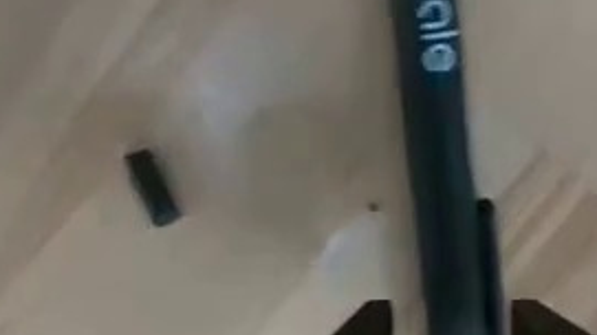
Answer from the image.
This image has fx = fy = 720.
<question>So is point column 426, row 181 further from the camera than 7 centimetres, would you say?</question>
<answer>yes</answer>
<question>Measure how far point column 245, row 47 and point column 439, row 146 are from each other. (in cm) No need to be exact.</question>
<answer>about 3 centimetres</answer>
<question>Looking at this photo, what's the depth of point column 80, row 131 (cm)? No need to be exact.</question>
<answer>about 11 centimetres</answer>
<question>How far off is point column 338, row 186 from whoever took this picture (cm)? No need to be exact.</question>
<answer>about 11 centimetres</answer>
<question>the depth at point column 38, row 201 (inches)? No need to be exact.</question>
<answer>about 5 inches</answer>
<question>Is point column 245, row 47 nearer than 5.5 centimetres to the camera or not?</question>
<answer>no</answer>
